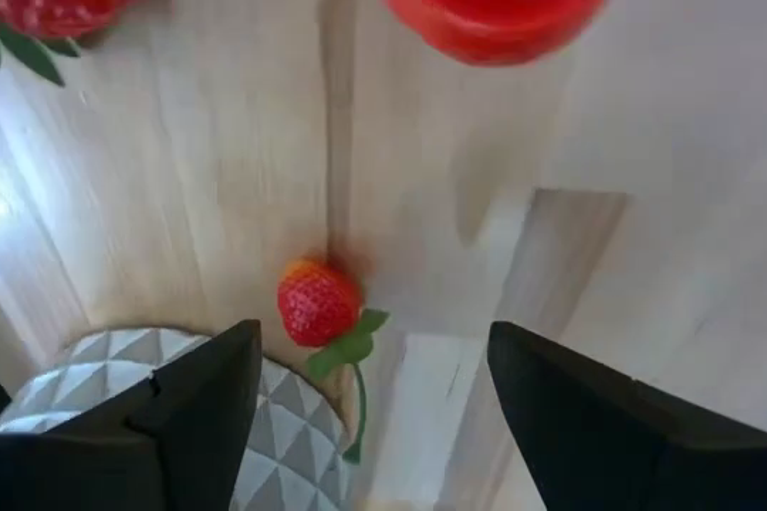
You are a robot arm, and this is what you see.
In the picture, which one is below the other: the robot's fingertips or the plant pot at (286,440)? In the picture, the plant pot at (286,440) is below the robot's fingertips.
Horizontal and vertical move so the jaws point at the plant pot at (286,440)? 2.5 centimetres to the left and 4.2 centimetres down, roughly.
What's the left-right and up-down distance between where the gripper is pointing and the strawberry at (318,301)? Jog 1.4 centimetres to the left and 0.6 centimetres up.
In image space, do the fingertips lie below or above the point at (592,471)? In the camera image, the fingertips are above the point at (592,471).
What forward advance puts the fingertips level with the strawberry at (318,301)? 0.9 centimetres.
